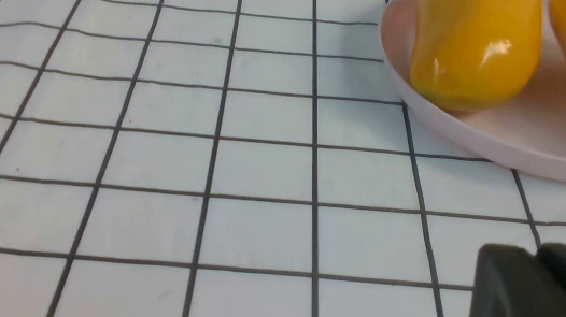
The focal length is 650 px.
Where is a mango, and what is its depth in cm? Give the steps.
Pixel: (478, 37)
Endpoints: (416, 25), (540, 39)
Apparent span = sqrt((540 - 416)^2 + (39 - 25)^2) = 125 px
Actual span: about 6.1 cm
Distance from the camera = focal length * actual span / apparent span = 650 * 6.1 / 125 = 31.7 cm
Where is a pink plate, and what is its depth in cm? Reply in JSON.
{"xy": [545, 133], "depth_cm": 33.7}
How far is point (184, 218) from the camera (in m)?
0.283
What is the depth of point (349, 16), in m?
0.420
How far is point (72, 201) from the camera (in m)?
0.287
